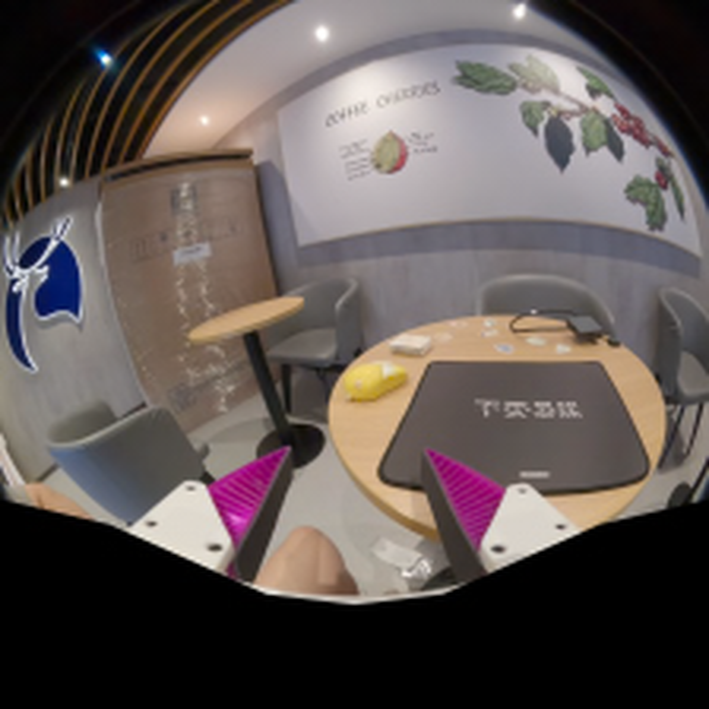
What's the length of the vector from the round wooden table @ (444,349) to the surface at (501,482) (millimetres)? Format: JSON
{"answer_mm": 309}
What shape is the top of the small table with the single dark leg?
Round
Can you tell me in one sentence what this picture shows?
It shows a café-like seating area with wooden-topped tables, grey chairs and a coffee cherries poster on the wall, seen between the two jaws of a gripper.
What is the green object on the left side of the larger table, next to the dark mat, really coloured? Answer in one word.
Yellow
